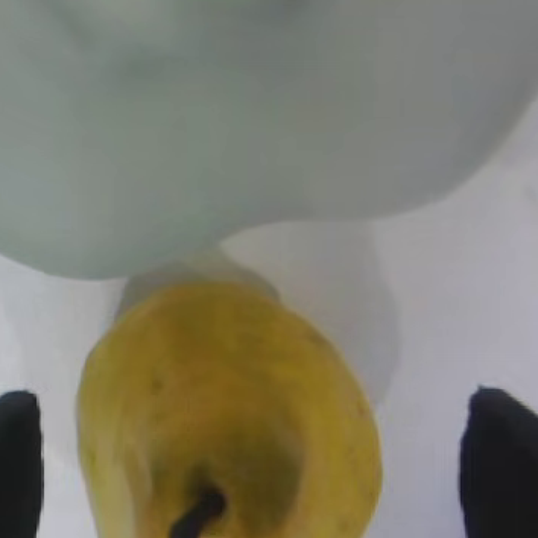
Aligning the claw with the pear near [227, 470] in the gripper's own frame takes 0.4 centimeters to the left and 0.9 centimeters down.
